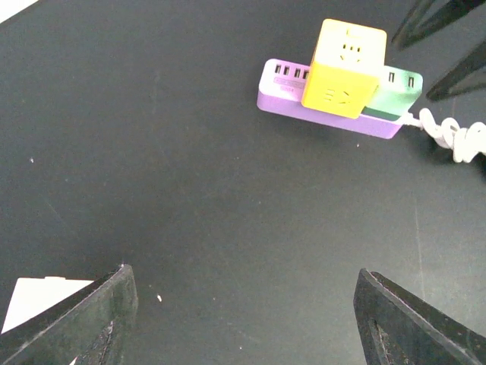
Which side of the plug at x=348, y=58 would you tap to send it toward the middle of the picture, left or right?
right
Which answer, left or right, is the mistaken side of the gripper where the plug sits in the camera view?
left
